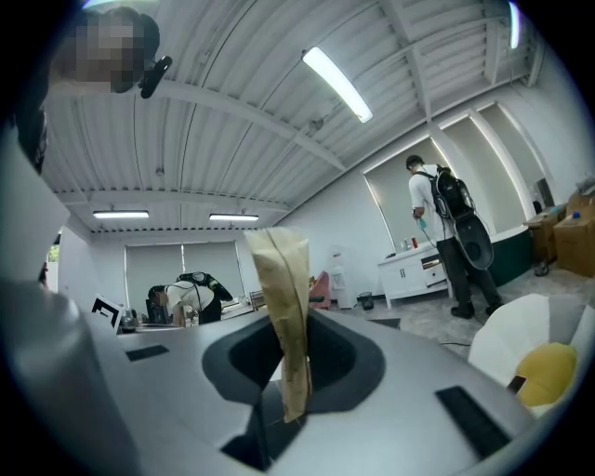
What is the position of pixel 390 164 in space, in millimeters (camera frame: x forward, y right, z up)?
(2376, 1911, 1535)

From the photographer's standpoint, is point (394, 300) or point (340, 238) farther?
point (340, 238)

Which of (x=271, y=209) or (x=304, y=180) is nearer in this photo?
(x=304, y=180)

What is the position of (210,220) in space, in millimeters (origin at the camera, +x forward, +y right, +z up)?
(3745, -2607, 523)

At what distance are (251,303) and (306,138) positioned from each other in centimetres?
465.4

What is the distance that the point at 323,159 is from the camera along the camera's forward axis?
2627 millimetres

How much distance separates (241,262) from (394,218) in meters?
4.616

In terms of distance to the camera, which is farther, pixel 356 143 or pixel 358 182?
pixel 358 182

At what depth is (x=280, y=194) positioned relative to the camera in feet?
11.567

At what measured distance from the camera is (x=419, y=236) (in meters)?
2.085

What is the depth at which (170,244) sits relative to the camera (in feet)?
11.301

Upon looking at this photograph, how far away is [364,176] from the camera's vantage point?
275.8cm

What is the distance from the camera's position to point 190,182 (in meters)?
2.135

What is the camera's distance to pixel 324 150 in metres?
2.299

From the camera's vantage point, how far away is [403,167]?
7.235 feet

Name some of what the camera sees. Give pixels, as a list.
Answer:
- tan paper-wrapped toothbrush (284, 308)

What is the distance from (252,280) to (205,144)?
4.195 meters

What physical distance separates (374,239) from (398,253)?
551 millimetres
